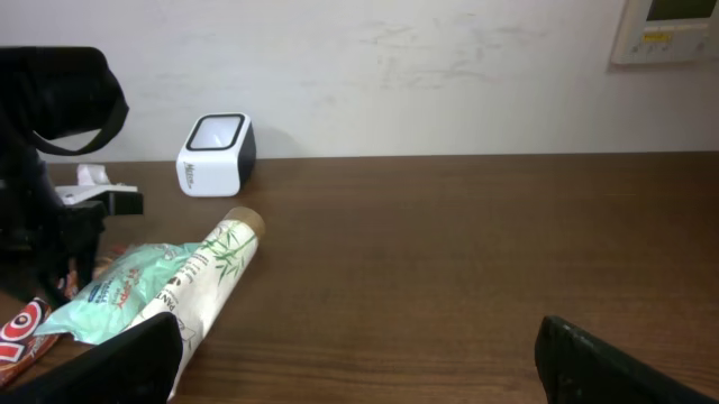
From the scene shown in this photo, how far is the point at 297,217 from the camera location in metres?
0.47

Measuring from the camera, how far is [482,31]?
51.3cm

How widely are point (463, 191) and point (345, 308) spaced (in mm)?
262

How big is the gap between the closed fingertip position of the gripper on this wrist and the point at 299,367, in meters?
0.21

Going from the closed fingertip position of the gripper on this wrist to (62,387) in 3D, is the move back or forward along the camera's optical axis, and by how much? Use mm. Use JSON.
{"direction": "back", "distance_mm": 36}

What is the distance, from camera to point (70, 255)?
29.6cm

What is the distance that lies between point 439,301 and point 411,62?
0.37 metres

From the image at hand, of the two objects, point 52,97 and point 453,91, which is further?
point 453,91

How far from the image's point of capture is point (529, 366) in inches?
10.61

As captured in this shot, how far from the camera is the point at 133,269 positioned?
32.6 centimetres

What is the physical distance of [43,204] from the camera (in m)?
0.27

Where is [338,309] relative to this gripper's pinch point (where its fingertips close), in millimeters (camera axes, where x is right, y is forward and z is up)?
(-16, 234, -63)

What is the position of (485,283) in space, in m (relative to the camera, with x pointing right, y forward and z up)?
(0.124, 0.348, -0.079)

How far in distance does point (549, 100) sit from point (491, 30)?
143 millimetres

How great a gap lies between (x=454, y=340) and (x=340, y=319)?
0.316ft

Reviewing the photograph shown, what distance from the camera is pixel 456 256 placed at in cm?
38.6

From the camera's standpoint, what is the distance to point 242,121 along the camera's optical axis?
0.56 m

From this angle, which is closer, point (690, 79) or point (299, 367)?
point (299, 367)

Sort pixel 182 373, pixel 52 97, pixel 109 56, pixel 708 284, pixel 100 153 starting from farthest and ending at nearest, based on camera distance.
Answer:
pixel 100 153 > pixel 109 56 > pixel 708 284 > pixel 182 373 > pixel 52 97

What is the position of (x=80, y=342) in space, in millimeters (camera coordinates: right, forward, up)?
(-237, 310, -122)

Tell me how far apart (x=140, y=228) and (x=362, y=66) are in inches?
15.08

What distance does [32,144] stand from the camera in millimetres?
265

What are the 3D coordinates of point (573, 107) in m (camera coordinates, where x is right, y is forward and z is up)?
(0.334, 0.556, 0.144)

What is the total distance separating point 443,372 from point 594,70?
49.7 centimetres

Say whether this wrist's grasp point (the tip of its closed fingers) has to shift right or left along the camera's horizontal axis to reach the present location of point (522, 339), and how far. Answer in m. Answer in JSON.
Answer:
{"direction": "right", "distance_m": 0.134}

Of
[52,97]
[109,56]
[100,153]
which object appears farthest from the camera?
[100,153]

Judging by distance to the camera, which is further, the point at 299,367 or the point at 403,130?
the point at 403,130
